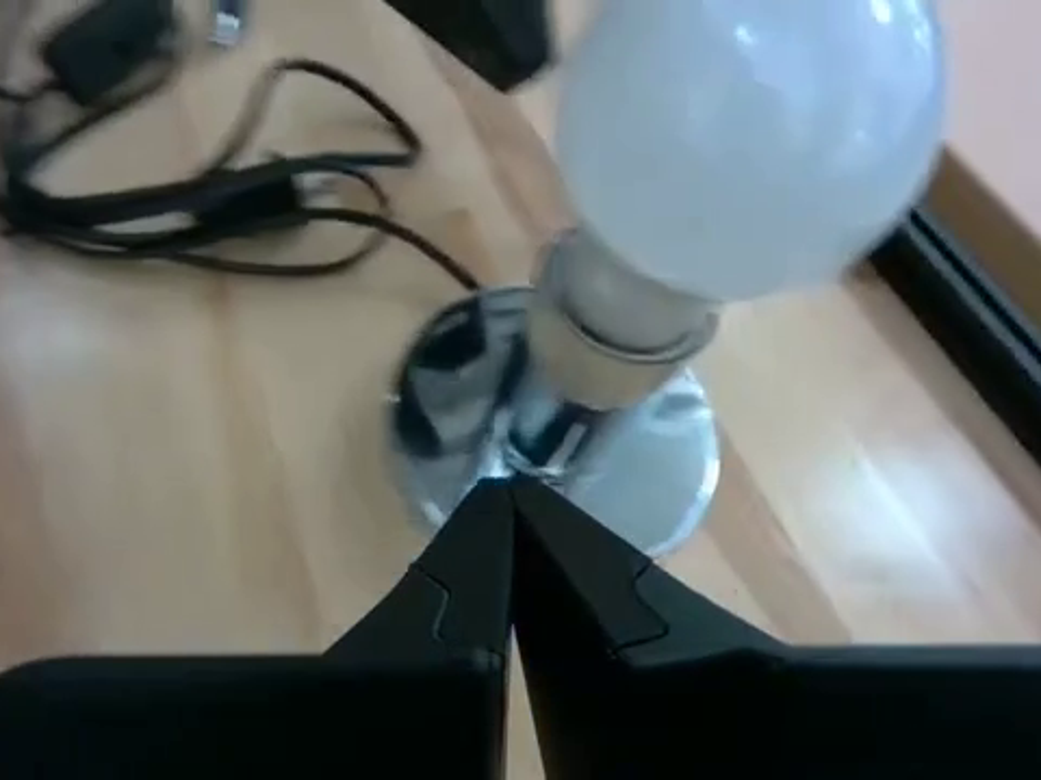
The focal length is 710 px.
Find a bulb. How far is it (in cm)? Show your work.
Location: (751, 126)
Endpoints: (562, 171), (929, 171)
Size in pixels = 929 - 562 = 367 px
True size ≈ 5.8 cm
Distance = focal length × true size / size in pixels = 710 × 5.8 / 367 = 11.2 cm
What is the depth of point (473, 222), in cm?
26.5
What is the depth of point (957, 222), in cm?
31.7
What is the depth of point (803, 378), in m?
0.248
